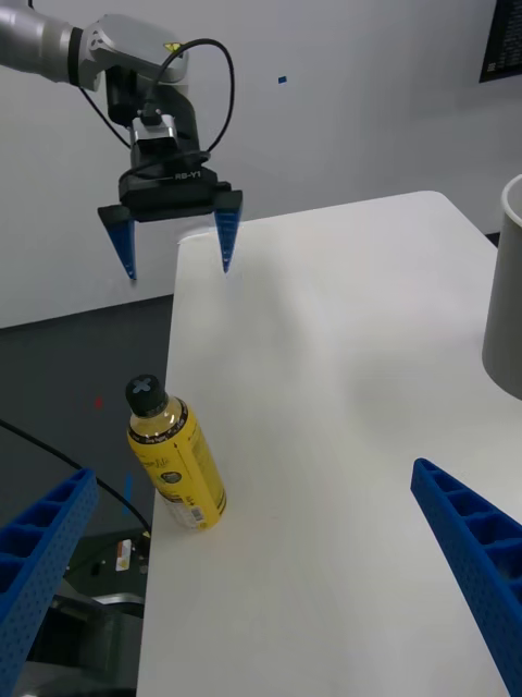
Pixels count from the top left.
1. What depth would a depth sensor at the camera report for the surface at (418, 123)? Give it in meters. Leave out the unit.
1.72
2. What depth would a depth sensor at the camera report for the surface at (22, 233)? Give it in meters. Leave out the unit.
1.73
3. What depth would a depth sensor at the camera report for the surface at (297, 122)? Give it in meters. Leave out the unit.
1.60
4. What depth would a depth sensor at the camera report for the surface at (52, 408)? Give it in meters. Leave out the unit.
1.64
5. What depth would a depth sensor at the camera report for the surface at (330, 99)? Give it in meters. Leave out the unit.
1.57
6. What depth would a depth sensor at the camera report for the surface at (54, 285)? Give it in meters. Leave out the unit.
1.91
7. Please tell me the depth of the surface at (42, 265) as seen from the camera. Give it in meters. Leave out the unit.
1.83
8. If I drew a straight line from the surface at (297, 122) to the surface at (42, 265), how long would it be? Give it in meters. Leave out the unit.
1.20
